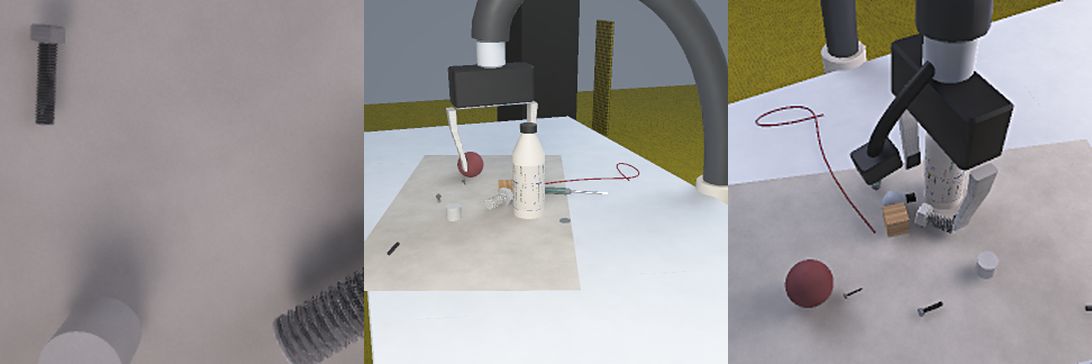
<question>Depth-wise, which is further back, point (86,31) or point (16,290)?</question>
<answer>Out of point (86,31) and point (16,290), the one further from the camera is point (16,290).</answer>
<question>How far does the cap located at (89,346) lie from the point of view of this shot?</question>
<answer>From the viewpoint of this photo, the cap located at (89,346) is 193 millimetres away.</answer>
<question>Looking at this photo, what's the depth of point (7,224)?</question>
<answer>Point (7,224) sits 215 millimetres from the camera.</answer>
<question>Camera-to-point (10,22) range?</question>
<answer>The range from the camera to point (10,22) is 195 millimetres.</answer>
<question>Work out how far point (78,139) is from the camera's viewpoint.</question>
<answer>The picture puts point (78,139) at a depth of 202 millimetres.</answer>
